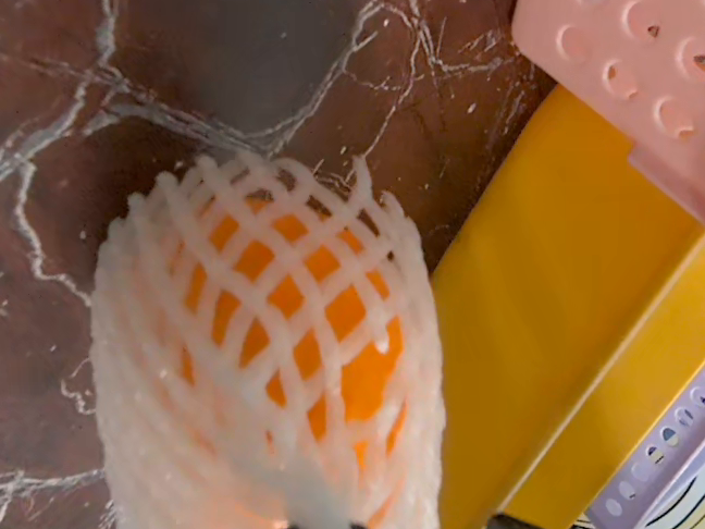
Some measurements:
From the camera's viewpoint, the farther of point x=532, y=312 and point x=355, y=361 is point x=532, y=312.
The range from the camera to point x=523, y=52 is 194 mm.
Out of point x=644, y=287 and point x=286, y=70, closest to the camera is point x=286, y=70.
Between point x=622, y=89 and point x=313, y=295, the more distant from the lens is point x=622, y=89.
